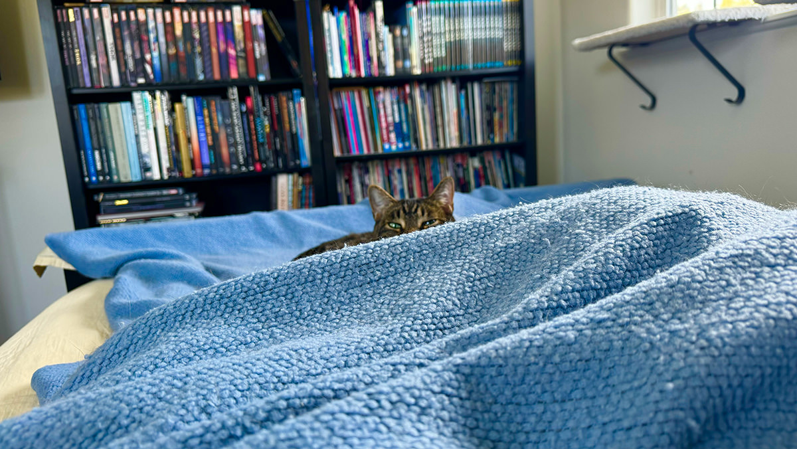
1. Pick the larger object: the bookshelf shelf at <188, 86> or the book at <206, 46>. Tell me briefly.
The bookshelf shelf is physically larger.
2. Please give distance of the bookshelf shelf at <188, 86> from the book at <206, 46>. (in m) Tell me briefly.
That's roughly 0.14 m.
